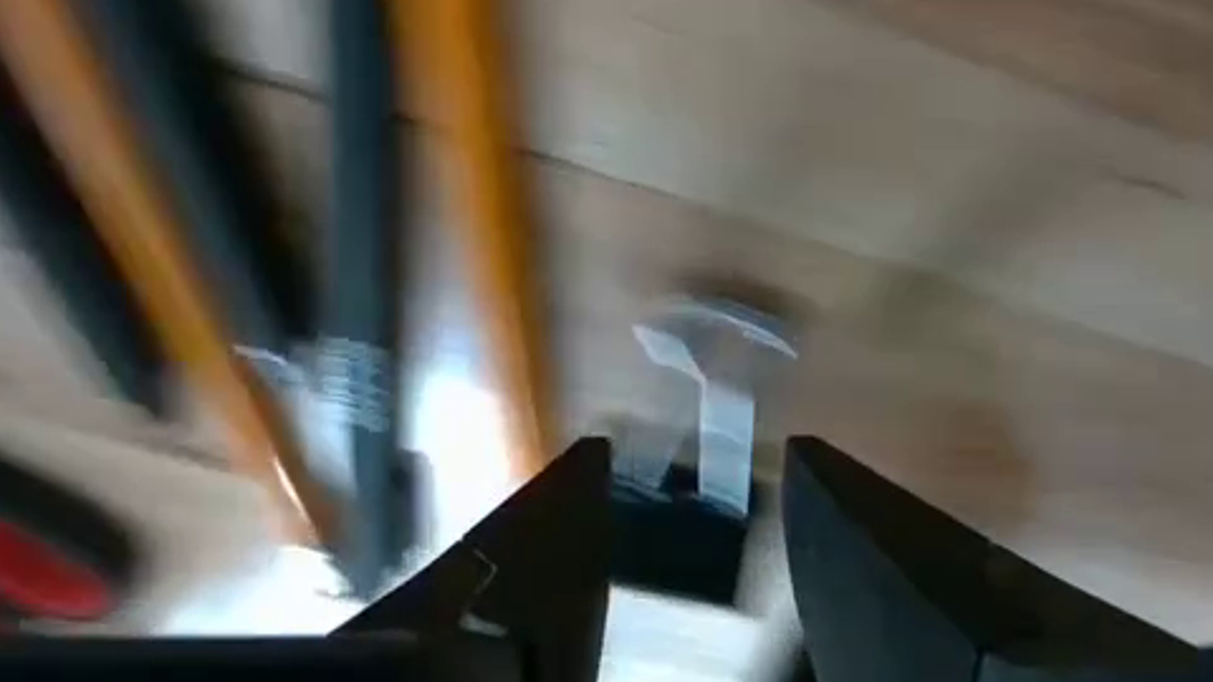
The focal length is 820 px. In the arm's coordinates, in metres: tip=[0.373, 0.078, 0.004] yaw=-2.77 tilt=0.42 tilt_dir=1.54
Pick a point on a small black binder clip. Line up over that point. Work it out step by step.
Small black binder clip: at (683, 496)
Going straight down, the gripper lands at: (725, 385)
Gap right in the image ≈ -0.004 m
Gap up in the image ≈ -0.025 m
Image right, in the arm's axes = (cos(yaw), sin(yaw)) = (cos(-2.77), sin(-2.77)) = (-0.932, -0.363)
Image up, in the arm's axes = (-sin(yaw), cos(yaw)) = (0.363, -0.932)
Move = gap right × image right + gap up × image up = -0.004 × (-0.932, -0.363) + (-0.025) × (0.363, -0.932) = (-0.005, 0.025) m
New position = tip + move = (0.373, 0.078) + (-0.005, 0.025) = (0.368, 0.103) m
Length of the move = √((-0.005)² + 0.025²) = 0.025 m
Lined up before moving (within 0.02 m)? 0.025 ≥ 0.02, so no
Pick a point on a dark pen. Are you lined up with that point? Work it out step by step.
Dark pen: at (357, 180)
Going straight down, the gripper lands at: (725, 385)
Gap right in the image ≈ -0.048 m
Gap up in the image ≈ 0.033 m
Image right, in the arm's axes = (cos(yaw), sin(yaw)) = (cos(-2.77), sin(-2.77)) = (-0.932, -0.363)
Image up, in the arm's axes = (-sin(yaw), cos(yaw)) = (0.363, -0.932)
Move = gap right × image right + gap up × image up = -0.048 × (-0.932, -0.363) + 0.033 × (0.363, -0.932) = (0.057, -0.013) m
New position = tip + move = (0.373, 0.078) + (0.057, -0.013) = (0.430, 0.065) m
Length of the move = √(0.057² + (-0.013)²) = 0.058 m
Lined up (within 0.02 m)? 0.058 ≥ 0.02, so no
